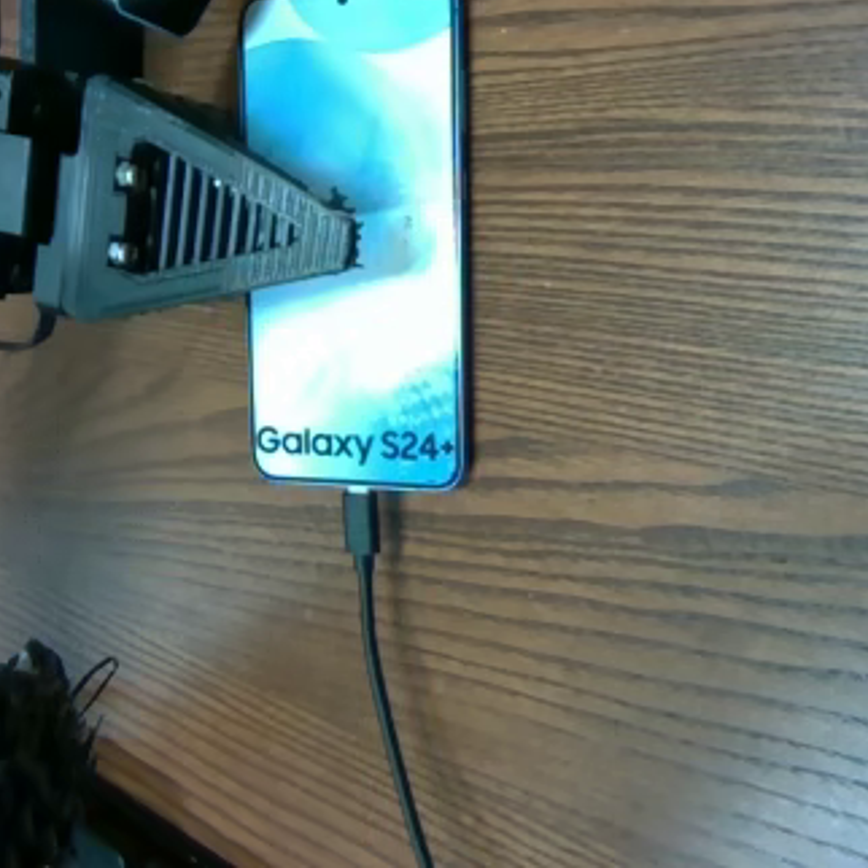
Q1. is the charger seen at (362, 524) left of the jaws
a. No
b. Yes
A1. b

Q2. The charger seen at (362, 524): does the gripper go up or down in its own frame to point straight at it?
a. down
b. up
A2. a

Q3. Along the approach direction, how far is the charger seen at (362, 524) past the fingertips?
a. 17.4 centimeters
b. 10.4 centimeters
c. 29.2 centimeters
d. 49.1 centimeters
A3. a

